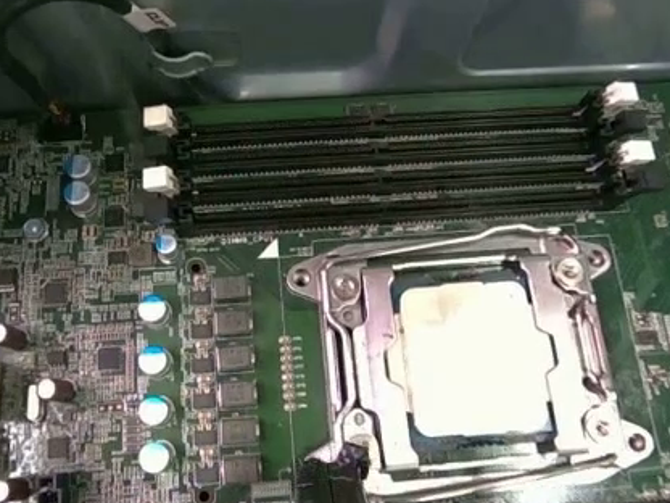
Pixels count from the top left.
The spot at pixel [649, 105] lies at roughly 0.232 meters from the camera.
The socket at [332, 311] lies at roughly 0.194 meters from the camera.
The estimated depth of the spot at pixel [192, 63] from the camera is 0.195 meters.
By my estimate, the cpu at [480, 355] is 0.191 meters from the camera.
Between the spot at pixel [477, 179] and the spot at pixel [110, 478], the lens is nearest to the spot at pixel [110, 478].
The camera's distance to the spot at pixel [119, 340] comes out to 0.190 meters.
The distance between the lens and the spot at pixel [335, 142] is 0.214 meters.
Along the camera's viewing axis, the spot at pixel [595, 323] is 0.200 meters out.
